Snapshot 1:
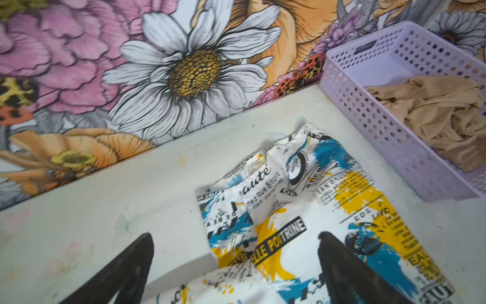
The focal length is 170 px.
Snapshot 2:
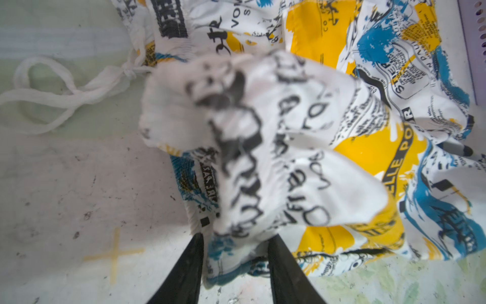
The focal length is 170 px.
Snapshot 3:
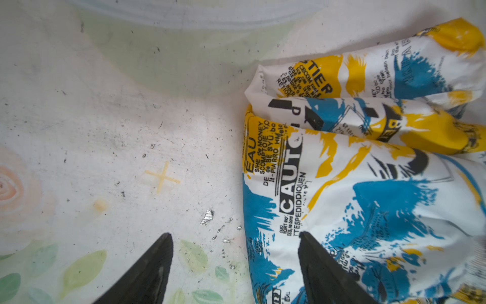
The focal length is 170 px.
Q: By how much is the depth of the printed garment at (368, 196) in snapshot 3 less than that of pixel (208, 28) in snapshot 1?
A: 5.0 inches.
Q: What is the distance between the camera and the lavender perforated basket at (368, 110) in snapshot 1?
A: Approximately 13.4 inches.
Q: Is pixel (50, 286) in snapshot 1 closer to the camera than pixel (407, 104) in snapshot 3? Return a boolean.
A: False
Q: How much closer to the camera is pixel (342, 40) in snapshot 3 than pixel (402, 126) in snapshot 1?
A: 4.8 inches.
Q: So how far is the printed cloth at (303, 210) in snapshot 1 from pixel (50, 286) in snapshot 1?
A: Approximately 16.7 inches.
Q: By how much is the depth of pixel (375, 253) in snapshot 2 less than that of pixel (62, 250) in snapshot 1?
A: 7.0 inches.
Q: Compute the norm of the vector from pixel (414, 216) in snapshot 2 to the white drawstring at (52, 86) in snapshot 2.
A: Approximately 10.7 inches.
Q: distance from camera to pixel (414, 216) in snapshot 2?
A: Approximately 5.2 inches.
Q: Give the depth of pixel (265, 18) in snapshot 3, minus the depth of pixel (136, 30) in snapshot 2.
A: 1.0 inches.
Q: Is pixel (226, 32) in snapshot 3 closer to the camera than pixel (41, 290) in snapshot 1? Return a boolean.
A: True
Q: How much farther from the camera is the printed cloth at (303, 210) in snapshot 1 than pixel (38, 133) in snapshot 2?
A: 5.6 inches.
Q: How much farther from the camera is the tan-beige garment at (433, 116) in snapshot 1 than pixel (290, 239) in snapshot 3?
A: 7.5 inches.
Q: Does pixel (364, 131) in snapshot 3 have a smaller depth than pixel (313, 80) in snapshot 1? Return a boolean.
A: True
